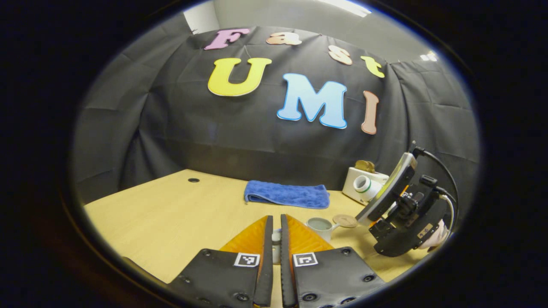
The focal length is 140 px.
<question>Give the pixel coordinates of the wooden table. Answer "absent" if you can't see it.</question>
<answer><171, 214></answer>
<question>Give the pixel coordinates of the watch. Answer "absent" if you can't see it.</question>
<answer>absent</answer>
<question>Find a white box. Give the pixel, then the depth in cm. Answer "absent" if you can't see it.</question>
<answer><353, 175>, 64.9 cm</answer>
<question>Locate the folded blue towel and estimate the distance from the camera (cm). Answer "absent" if you can't see it.</question>
<answer><287, 194>, 53.3 cm</answer>
